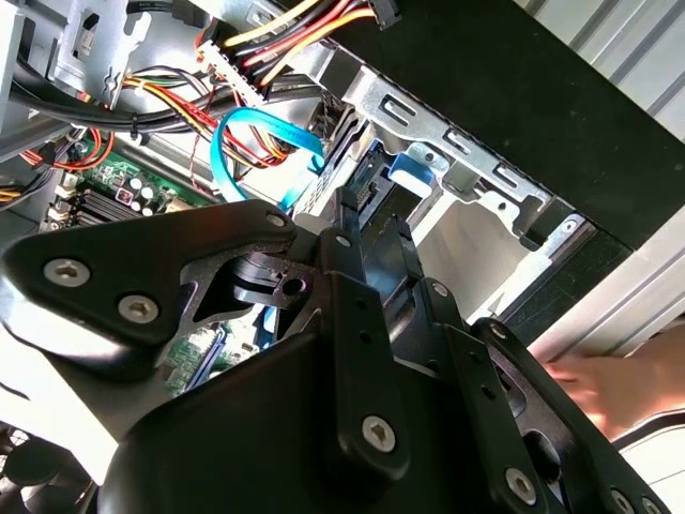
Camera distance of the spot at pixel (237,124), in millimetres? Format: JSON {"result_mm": 246}
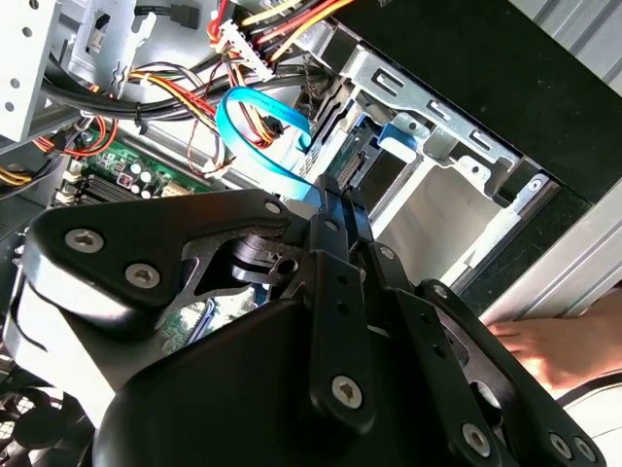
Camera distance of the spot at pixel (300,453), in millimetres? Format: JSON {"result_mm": 61}
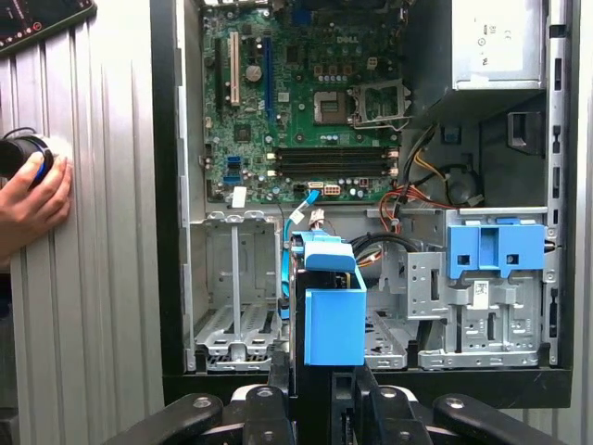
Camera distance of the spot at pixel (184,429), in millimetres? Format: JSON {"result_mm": 92}
